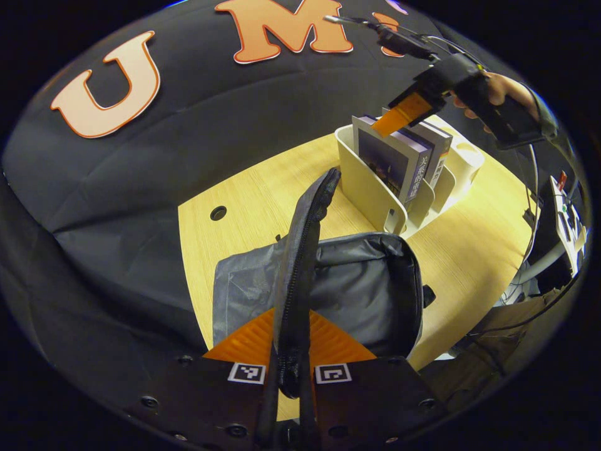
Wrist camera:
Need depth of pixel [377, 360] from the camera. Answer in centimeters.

The camera is 6.5 cm from pixel [377, 360].

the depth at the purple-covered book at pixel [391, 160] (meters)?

Maybe 0.291 m.

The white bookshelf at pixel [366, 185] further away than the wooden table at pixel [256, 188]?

no

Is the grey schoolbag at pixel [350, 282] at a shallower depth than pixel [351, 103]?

yes

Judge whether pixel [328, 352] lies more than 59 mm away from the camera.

yes

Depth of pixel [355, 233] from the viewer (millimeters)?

Maybe 442 mm.

